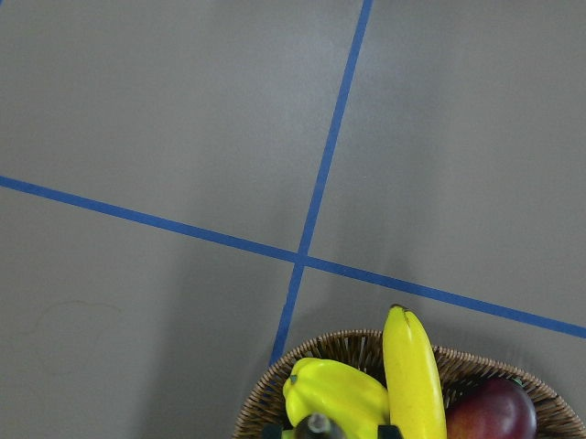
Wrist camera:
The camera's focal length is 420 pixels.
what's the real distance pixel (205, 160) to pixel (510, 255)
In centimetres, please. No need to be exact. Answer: Somewhere around 32 centimetres.
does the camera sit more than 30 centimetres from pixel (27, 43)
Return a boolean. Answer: true
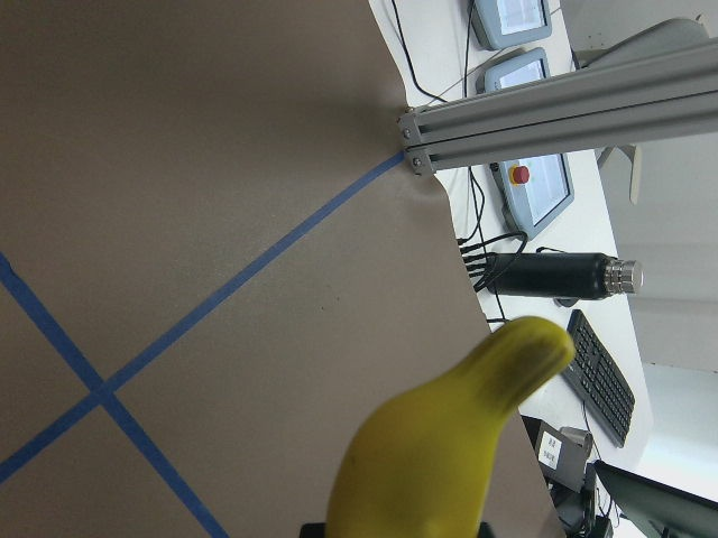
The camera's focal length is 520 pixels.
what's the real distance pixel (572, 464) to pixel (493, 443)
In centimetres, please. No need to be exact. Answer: Somewhere around 95 centimetres.
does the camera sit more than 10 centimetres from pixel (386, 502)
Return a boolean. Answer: true
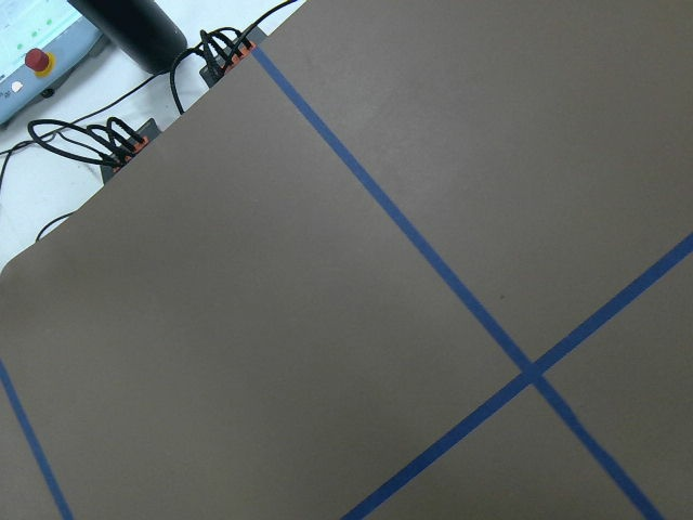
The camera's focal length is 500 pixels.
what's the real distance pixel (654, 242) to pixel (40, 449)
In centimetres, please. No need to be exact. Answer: Somewhere around 56 centimetres.
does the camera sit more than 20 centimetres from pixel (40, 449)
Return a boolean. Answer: true
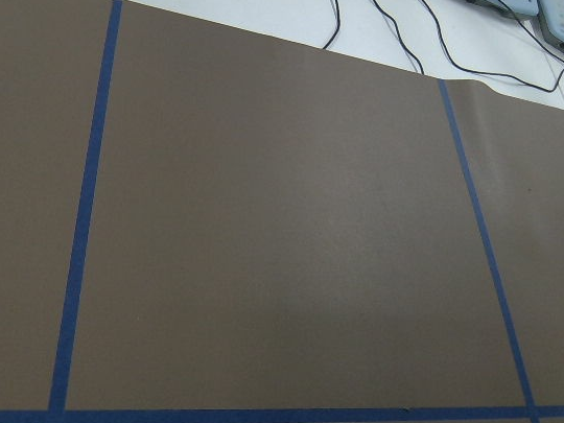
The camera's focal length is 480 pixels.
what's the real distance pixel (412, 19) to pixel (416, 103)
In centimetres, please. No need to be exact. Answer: Somewhere around 36 centimetres.
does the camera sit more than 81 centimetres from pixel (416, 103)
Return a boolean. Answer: false
